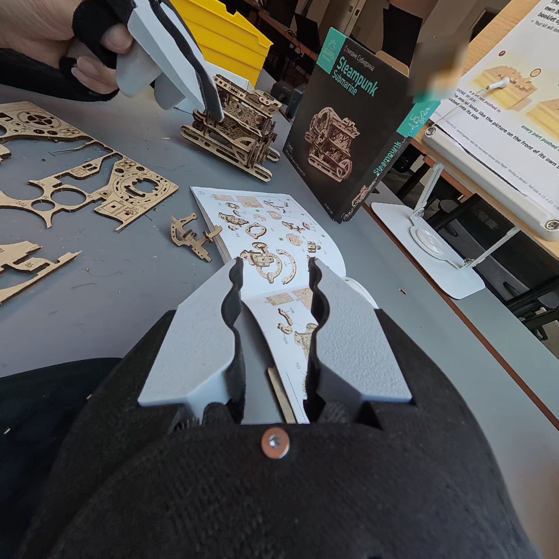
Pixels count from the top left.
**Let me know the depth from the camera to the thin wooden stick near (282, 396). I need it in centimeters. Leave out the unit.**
16.5

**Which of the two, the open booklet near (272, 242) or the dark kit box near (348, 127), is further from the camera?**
dark kit box

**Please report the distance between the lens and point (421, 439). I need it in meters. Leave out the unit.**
0.054

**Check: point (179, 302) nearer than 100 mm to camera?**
No.

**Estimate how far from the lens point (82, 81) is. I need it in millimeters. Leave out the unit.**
213

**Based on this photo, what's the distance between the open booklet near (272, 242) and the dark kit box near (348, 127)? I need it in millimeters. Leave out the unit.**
203

